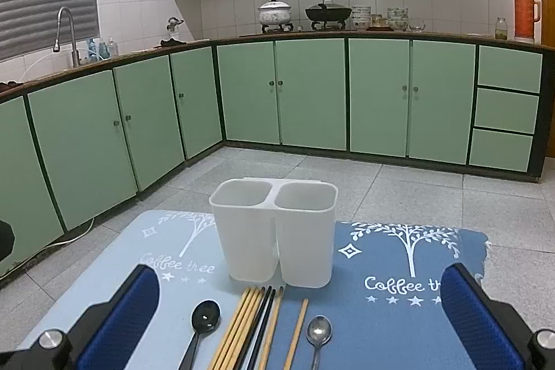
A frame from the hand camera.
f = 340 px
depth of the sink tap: 1.391 meters
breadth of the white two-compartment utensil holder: 0.143 meters
